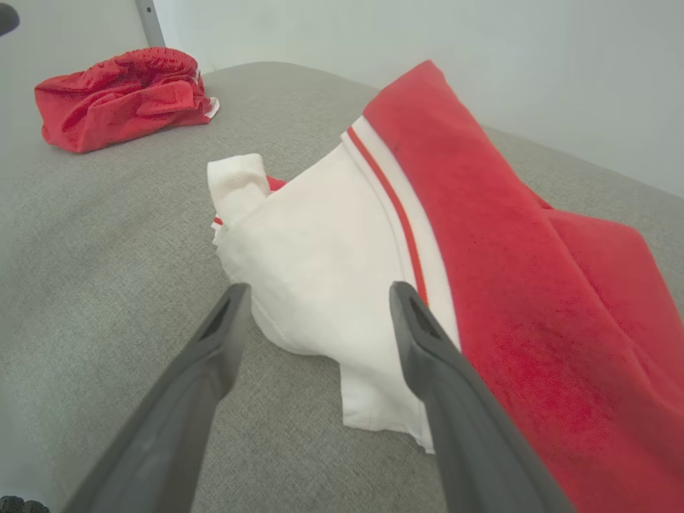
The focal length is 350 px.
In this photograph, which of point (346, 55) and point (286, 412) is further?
point (346, 55)

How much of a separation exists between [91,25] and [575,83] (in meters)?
1.069

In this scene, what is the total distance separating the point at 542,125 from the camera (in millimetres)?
504

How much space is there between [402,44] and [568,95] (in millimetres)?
264

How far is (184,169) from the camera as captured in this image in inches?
10.73

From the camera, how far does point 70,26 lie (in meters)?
0.798

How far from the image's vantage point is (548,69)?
462mm

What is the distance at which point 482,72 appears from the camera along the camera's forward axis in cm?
51.8

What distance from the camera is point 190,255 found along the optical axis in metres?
0.213

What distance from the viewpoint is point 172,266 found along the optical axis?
8.18 inches

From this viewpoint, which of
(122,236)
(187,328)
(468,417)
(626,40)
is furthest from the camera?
(626,40)

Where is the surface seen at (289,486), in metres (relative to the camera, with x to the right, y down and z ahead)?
(-0.021, 0.092, 0.139)

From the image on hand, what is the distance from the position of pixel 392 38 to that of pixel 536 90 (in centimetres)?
24.6

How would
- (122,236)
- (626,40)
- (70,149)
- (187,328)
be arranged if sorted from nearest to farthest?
(187,328) → (122,236) → (70,149) → (626,40)

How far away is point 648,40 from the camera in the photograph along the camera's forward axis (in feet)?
1.254

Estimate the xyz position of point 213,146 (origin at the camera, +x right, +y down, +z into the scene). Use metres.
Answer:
(-0.111, -0.095, 0.297)

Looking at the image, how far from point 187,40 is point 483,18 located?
836 millimetres

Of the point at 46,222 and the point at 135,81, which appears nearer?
the point at 46,222

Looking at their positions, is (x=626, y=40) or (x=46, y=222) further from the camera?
(x=626, y=40)

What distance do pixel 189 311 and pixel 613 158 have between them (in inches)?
21.60

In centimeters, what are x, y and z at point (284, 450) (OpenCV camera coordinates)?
(-2.4, 8.2, 14.7)

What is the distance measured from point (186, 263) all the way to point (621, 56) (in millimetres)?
525

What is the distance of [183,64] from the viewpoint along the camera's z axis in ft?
1.108
